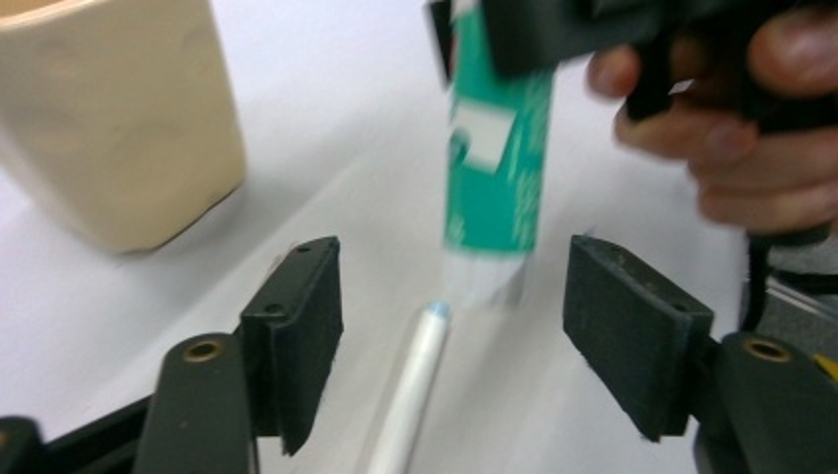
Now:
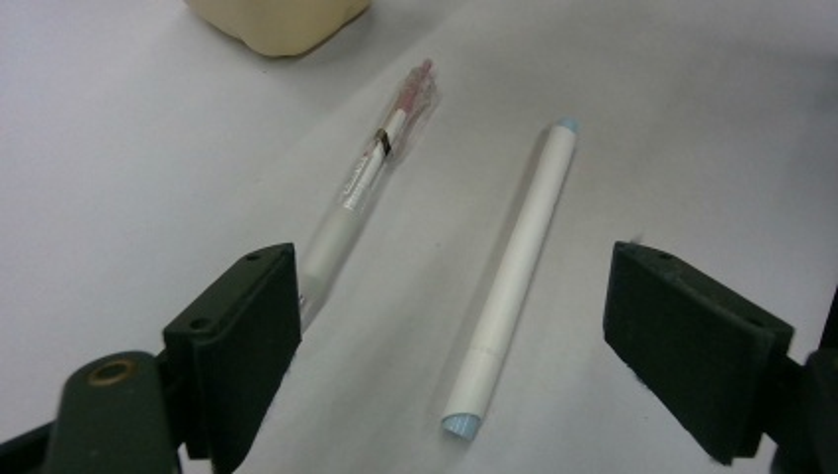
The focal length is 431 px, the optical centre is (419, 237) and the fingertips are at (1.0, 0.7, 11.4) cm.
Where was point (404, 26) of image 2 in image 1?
[278, 201]
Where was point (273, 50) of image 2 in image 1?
[123, 242]
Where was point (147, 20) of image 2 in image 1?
out of view
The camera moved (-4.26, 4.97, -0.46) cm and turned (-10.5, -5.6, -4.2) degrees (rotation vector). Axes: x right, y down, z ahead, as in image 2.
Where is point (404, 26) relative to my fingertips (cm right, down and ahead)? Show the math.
Same point in image 1: (278, 201)
Lens distortion: small
Corrected for the turn = (278, 201) rotated by (10.5, 5.6, 4.2) degrees = (325, 112)
Disparity in y = 112 - 26 = 86 px
Pixels from centre = 112 - 237 = -125 px
Depth = (focal length * move down - pixels from centre * move ahead) / disparity = (431 * 4.97 - (-125) * (-0.46)) / 86 = (2142.07 - 57.5) / 86 = 2084.57 / 86 = 24.2 cm
Right of the camera = (x - centre x) * depth / focal length = (404 - 419) * 24.2 / 431 = -0.8 cm
Down from the camera = (y - centre y) * depth / focal length = (26 - 237) * 24.2 / 431 = -11.8 cm
Offset = (right, down, depth) - fingertips = (-0.8, -11.8, 24.2) - (1.0, 0.7, 11.4) = (-1.8, -12.5, 12.8) cm
Between the fingers? no
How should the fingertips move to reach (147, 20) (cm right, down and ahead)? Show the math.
Same point in image 1: out of view, so can't triangulate
Depth: about 22.5 cm
Right of the camera: about -14.4 cm
Down from the camera: about -11.5 cm
Offset = (right, down, depth) - fingertips = (-14.4, -11.5, 22.5) - (1.0, 0.7, 11.4) = (-15.4, -12.2, 11.1) cm
Between the fingers? no
